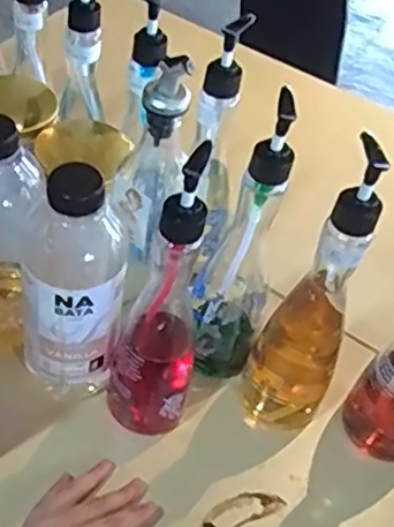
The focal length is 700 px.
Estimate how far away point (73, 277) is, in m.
0.528
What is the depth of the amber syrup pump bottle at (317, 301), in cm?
53.8
